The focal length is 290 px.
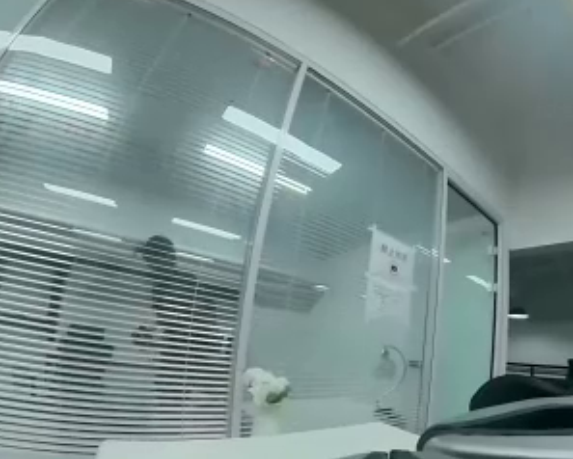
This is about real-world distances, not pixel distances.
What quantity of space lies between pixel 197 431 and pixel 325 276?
28.08 inches

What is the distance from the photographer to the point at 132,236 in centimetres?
89.4

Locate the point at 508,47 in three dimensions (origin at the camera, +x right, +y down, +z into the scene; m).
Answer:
(1.536, -1.532, 1.730)

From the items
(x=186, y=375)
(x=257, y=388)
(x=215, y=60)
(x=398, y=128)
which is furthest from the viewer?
(x=398, y=128)

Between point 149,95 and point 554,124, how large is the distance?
3.119 metres

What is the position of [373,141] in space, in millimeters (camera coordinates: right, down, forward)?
(418, -461, 1458)

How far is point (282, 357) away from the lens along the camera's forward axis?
3.233 ft

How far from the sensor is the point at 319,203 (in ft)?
3.978

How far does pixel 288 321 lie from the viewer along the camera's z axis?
1.029 meters

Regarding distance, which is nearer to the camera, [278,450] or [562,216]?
[278,450]

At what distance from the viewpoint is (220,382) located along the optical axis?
875mm

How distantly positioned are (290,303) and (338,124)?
2.794ft

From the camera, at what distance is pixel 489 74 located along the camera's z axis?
78.47 inches

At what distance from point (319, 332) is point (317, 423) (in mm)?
365

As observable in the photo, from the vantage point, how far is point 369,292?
122.9 centimetres

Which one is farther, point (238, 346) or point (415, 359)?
point (415, 359)

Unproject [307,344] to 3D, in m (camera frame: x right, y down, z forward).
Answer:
(0.065, 0.426, 1.041)

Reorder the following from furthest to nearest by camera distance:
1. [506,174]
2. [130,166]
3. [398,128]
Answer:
[506,174]
[398,128]
[130,166]

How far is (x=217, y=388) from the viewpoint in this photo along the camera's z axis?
86.6 cm

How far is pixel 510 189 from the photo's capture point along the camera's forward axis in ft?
7.146

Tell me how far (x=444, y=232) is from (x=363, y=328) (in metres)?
0.825

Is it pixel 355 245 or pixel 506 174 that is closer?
pixel 355 245

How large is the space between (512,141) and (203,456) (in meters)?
3.284
